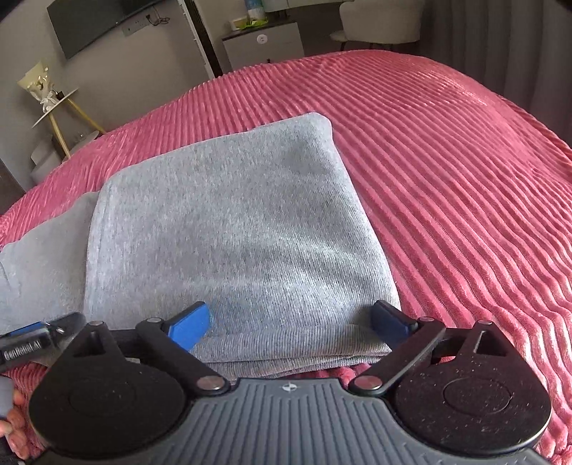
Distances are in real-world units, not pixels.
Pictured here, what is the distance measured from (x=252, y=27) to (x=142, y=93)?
124.8 cm

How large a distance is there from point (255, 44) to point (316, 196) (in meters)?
1.74

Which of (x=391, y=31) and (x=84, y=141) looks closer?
(x=391, y=31)

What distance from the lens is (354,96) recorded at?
38.2cm

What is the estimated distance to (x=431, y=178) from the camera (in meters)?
0.24

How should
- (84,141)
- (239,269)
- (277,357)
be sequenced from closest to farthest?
1. (277,357)
2. (239,269)
3. (84,141)

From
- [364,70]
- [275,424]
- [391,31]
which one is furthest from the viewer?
[391,31]

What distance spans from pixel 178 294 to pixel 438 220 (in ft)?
0.76

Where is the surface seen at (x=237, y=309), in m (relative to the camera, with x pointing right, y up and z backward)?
(-0.038, -0.039, -0.174)

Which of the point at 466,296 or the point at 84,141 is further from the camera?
the point at 84,141

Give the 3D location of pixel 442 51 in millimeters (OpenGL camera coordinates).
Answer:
(1001, 1349, -1209)

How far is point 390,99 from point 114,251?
447 millimetres

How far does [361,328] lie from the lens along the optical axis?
0.16 meters

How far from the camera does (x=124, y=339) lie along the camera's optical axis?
8.0cm

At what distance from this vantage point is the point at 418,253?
7.93 inches

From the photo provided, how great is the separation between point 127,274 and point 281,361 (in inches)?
7.03

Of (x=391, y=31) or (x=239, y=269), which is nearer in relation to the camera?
(x=239, y=269)

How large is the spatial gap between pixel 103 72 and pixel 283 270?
2.82m

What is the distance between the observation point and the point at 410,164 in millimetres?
263

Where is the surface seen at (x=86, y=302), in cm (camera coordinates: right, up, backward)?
(-21.9, -5.4, -21.5)

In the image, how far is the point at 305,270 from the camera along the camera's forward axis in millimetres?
187

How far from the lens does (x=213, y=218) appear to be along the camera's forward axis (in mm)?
241

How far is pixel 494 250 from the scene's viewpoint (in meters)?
0.18
